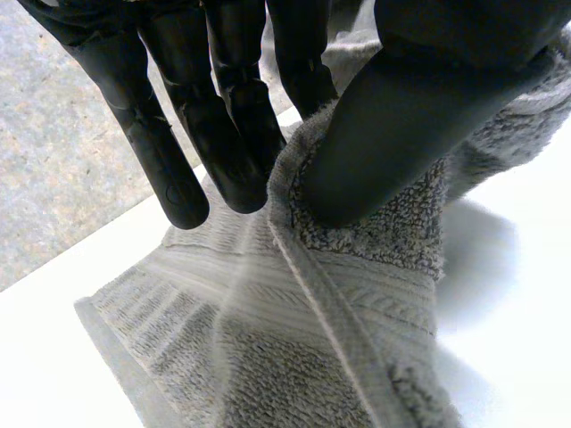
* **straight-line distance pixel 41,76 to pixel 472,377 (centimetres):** 73.2
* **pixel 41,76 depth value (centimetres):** 58.2
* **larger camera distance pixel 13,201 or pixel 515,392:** pixel 13,201
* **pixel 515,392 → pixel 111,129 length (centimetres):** 69.3
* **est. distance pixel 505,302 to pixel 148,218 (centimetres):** 56.0
